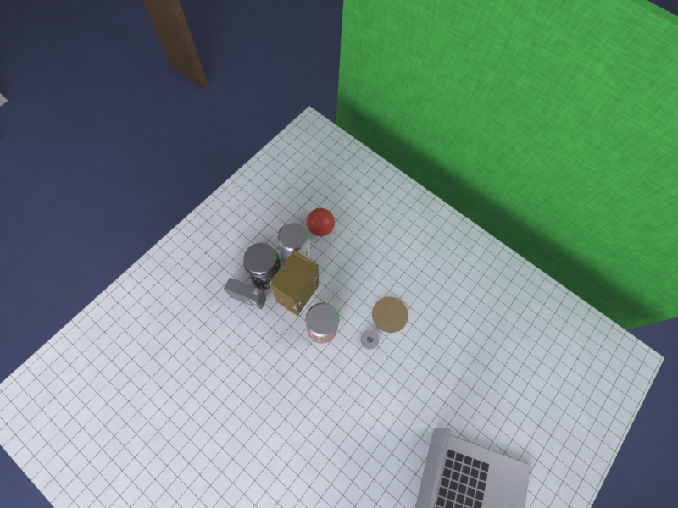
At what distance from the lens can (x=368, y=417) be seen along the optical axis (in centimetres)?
89.4

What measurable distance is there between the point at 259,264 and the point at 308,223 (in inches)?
7.22

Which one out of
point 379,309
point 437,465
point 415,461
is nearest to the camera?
point 437,465

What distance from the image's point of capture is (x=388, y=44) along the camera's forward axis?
103.0 centimetres

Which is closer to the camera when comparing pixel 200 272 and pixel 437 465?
pixel 437 465

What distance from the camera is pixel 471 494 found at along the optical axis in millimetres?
838

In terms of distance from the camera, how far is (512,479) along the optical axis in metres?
0.852

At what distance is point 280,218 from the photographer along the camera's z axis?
106.2 centimetres

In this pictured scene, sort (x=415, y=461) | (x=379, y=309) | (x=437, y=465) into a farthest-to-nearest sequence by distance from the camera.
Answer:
(x=379, y=309) > (x=415, y=461) > (x=437, y=465)

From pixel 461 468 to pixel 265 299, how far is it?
0.578 m

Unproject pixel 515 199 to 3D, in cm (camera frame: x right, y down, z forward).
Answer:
(50.7, -15.7, 113.9)

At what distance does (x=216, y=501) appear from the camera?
2.699 ft

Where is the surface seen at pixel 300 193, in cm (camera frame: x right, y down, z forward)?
(-10.6, -16.7, 109.2)

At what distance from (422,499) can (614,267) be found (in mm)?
801

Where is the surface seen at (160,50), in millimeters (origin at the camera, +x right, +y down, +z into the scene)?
(-1023, -1169, 2275)

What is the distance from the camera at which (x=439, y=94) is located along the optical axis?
1.040 m

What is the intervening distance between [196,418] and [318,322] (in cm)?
34.8

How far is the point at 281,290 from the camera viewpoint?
2.709 ft

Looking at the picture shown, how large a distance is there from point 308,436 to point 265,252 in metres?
0.419

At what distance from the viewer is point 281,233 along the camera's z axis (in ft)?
3.042

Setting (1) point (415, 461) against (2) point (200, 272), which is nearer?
(1) point (415, 461)

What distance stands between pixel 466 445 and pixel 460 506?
11.8 cm
